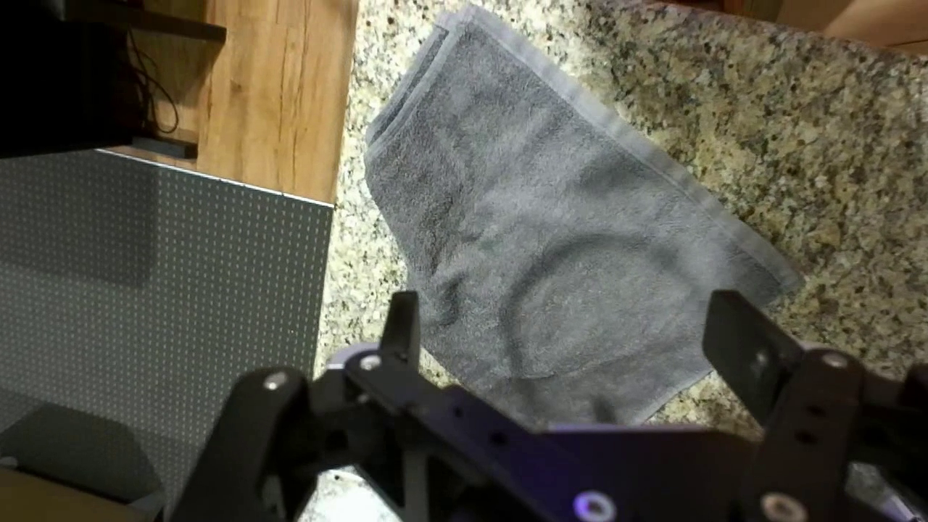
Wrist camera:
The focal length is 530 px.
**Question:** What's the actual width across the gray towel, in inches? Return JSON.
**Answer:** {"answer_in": 15.8}

